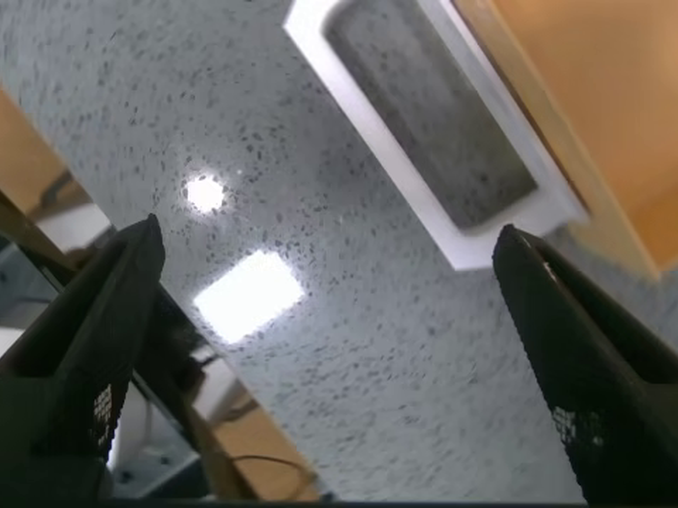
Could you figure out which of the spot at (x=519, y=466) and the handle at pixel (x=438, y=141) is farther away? My answer is the spot at (x=519, y=466).
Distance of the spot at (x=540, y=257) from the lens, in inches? I'd estimate 4.3 inches.
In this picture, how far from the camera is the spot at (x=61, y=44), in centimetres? Close to 22.7 centimetres.
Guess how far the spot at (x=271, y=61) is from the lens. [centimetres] Maybe 22.9 centimetres.
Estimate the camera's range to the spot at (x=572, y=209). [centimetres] Roughly 20.8 centimetres.
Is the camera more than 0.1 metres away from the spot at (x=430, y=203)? yes
